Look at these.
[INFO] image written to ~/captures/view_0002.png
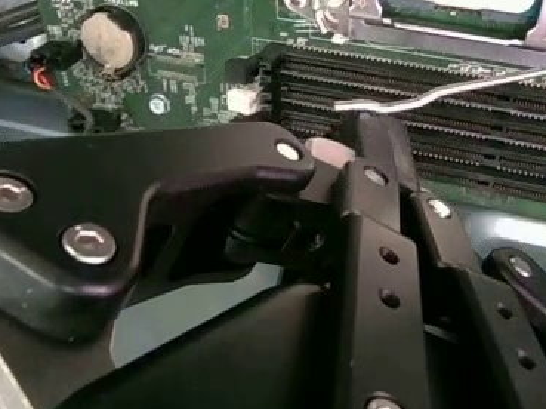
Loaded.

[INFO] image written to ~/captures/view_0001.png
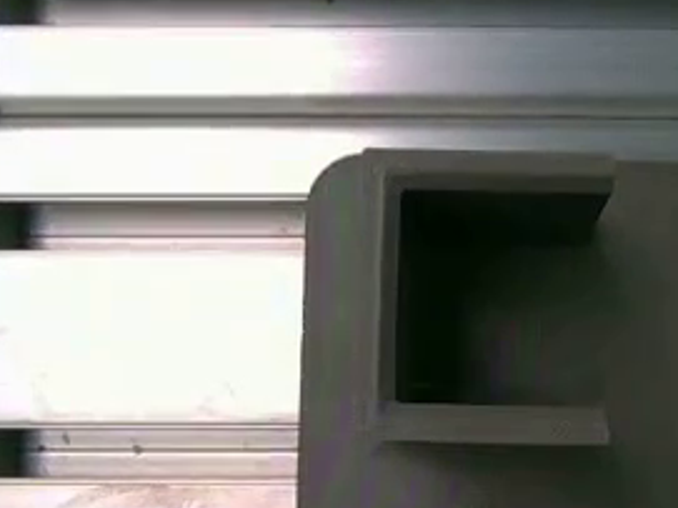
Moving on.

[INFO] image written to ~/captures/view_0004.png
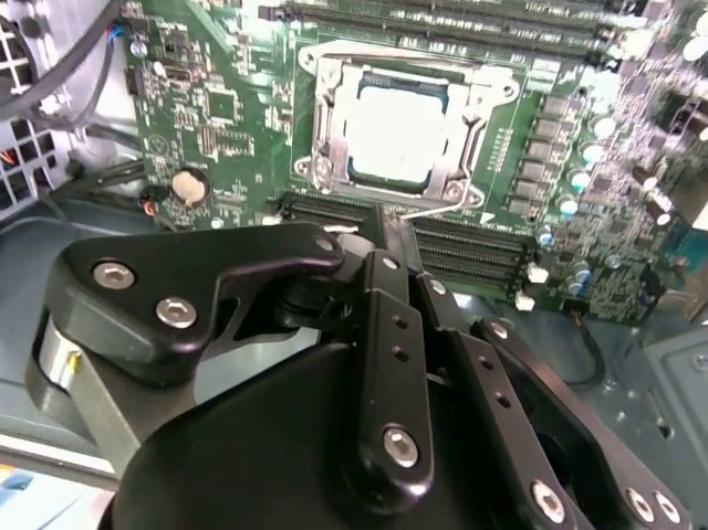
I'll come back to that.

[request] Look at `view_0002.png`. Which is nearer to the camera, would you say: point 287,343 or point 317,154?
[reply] Point 287,343.
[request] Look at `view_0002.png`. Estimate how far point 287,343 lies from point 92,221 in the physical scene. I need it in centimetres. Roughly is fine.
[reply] 3 centimetres.
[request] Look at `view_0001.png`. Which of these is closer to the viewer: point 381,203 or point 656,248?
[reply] Point 381,203.
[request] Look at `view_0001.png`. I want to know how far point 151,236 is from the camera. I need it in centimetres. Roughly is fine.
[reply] 19 centimetres.
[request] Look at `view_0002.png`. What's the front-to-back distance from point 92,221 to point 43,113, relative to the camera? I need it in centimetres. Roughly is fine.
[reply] 17 centimetres.
